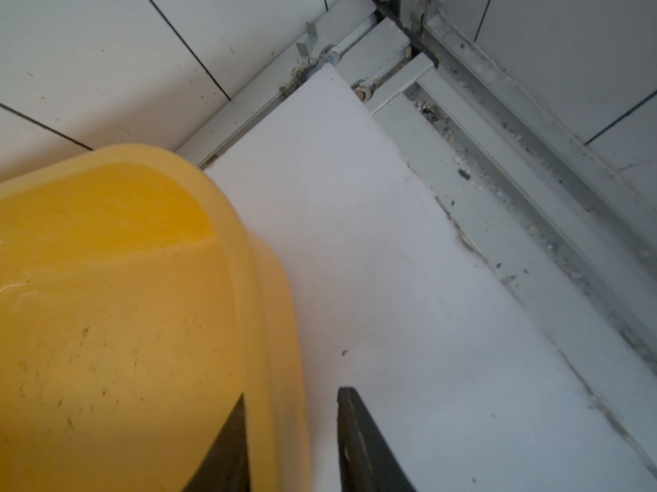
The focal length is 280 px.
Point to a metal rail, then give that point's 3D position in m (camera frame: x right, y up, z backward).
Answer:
(534, 192), at (0.092, 0.023, -0.136)

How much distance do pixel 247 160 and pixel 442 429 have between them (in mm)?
139

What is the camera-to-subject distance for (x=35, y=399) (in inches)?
5.04

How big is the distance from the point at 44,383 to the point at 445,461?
192 mm

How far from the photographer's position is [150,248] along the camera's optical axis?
0.408 ft

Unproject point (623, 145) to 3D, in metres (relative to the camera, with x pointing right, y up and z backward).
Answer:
(0.130, 0.042, -0.137)

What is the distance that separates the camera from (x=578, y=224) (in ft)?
0.428

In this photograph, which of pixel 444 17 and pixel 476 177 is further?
pixel 444 17

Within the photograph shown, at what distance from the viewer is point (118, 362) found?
12.3 cm

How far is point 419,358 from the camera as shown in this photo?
0.112 metres

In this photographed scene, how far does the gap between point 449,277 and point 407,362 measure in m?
0.035

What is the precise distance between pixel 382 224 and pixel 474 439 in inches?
3.19

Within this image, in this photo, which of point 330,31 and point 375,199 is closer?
point 375,199

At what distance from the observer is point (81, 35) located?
4.09 inches

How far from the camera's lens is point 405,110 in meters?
0.148

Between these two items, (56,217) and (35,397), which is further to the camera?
(35,397)

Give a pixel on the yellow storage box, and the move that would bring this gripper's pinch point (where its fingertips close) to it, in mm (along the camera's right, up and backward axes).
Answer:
[87, 298], offset (-118, 25, -38)

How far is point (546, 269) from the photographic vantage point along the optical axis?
12.7 centimetres

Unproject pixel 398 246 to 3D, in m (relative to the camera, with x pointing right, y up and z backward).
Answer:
(0.029, 0.000, -0.120)
